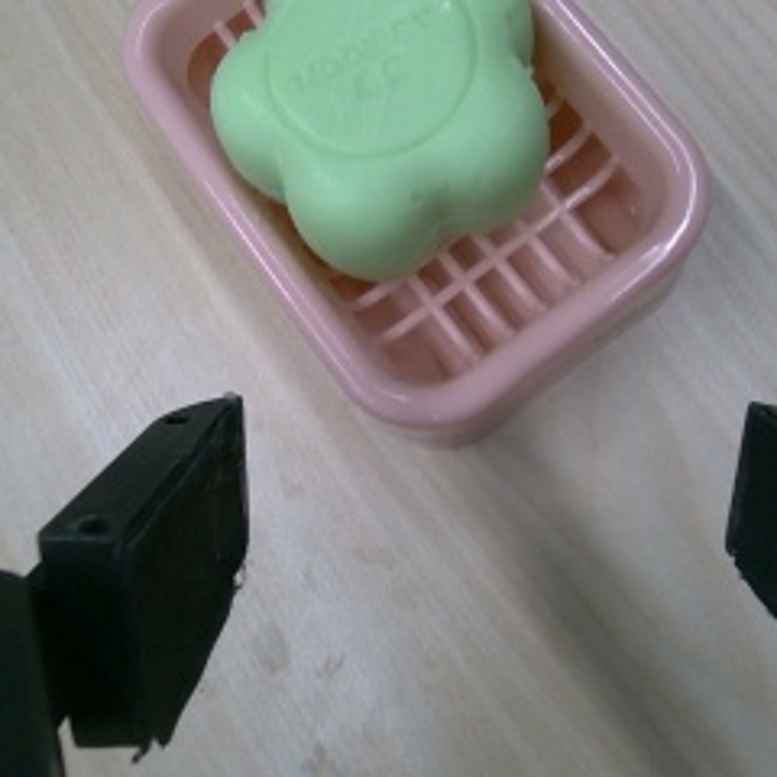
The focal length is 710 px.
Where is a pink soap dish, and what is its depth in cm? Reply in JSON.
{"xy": [441, 341], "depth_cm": 15.9}
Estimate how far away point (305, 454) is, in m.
0.173
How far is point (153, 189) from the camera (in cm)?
18.7
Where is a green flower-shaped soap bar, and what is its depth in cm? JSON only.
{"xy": [380, 108], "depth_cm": 12.7}
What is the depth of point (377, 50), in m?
0.128
